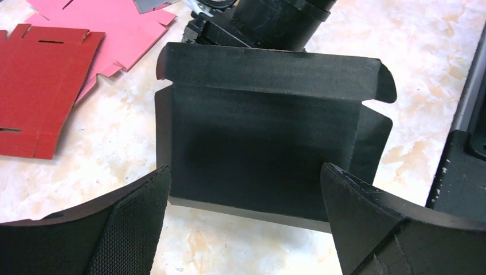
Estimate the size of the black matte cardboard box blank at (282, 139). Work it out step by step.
Physical span ~ 14.7 cm
Edge pixels: (157, 129), (383, 147)
Span in pixels = sqrt((383 - 157)**2 + (147 - 129)**2) = 227 px
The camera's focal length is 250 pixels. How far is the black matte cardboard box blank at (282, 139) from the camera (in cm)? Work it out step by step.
Depth = focal length * physical span / span in pixels = 250 * 14.7 / 227 = 16.2 cm
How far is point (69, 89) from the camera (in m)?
0.285
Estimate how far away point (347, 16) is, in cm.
32.6
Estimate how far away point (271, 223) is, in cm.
24.0
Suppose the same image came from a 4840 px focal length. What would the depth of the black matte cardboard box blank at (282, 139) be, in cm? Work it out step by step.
Depth = focal length * physical span / span in pixels = 4840 * 14.7 / 227 = 313.4 cm
